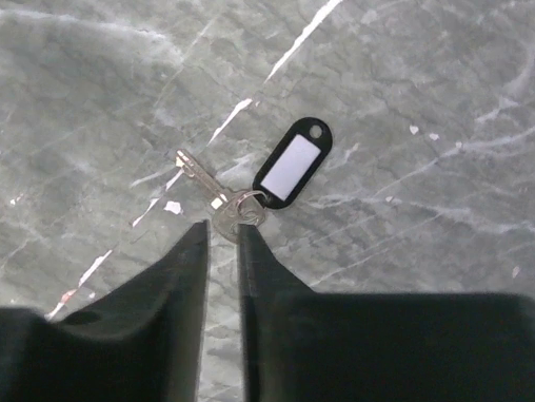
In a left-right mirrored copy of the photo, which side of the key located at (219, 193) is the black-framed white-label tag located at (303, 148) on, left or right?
left
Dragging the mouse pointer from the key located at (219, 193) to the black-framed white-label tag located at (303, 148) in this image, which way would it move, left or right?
right
